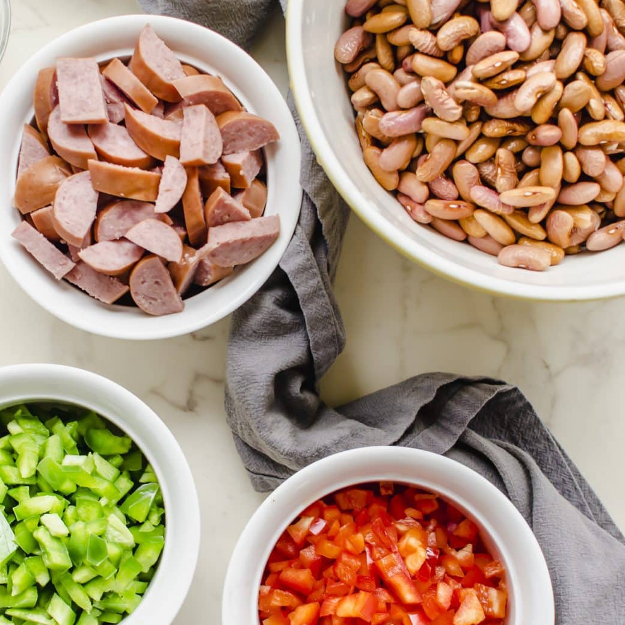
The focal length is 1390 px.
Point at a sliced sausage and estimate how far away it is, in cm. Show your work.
Position in the image: (156, 65)
Edge pixels: (142, 30), (172, 101)
Size in the image = sqrt((172 - 142)^2 + (101 - 30)^2) = 77 px
Real size: about 2.8 cm
Depth = focal length * real size / size in the image = 1390 * 2.8 / 77 = 50.5 cm
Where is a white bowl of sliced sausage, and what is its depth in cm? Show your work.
Position in the image: (141, 177)
Edge pixels: (88, 329), (192, 22)
Size in the image = sqrt((192 - 88)^2 + (329 - 22)^2) = 324 px
Real size: about 11.8 cm
Depth = focal length * real size / size in the image = 1390 * 11.8 / 324 = 50.6 cm
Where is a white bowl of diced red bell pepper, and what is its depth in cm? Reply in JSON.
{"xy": [387, 613], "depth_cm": 49.9}
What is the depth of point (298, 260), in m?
0.52
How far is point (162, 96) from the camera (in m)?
0.51
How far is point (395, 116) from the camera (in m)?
0.47
